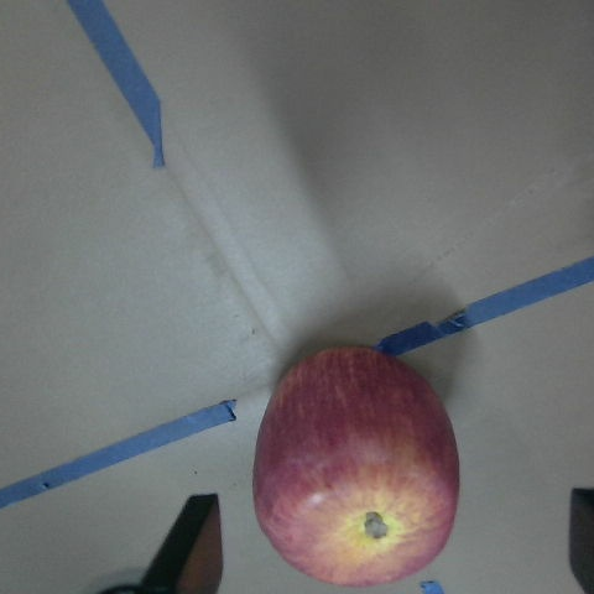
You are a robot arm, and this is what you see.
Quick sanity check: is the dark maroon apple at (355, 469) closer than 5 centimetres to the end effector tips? Yes
